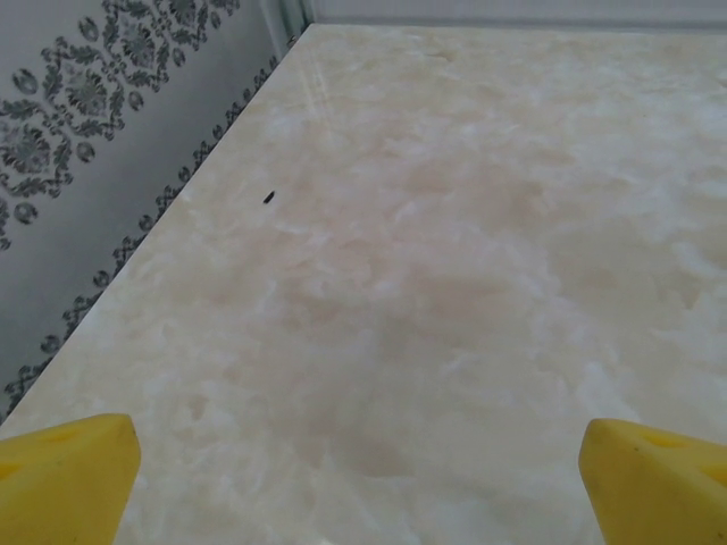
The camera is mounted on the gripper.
The camera's distance to the point at <165, 131> is greater than its distance to the point at <637, 301> by 5.7 in.
Seen from the camera, the point at <264, 412> lies at a depth of 8.9 in.
The distance from the camera to the point at <26, 338> is 11.4 in.
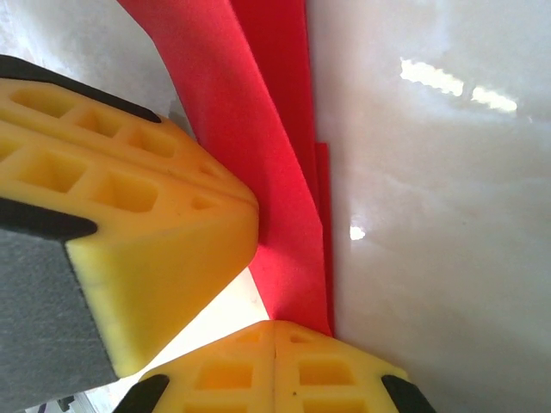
The camera's distance to the point at <139, 75> is greater than its distance to the point at <399, 365> by 1.5 in.
Seen from the camera, the point at <390, 256> lies at a depth of 2.6 in.
The distance from the camera to the point at <300, 154> is 2.7 in.
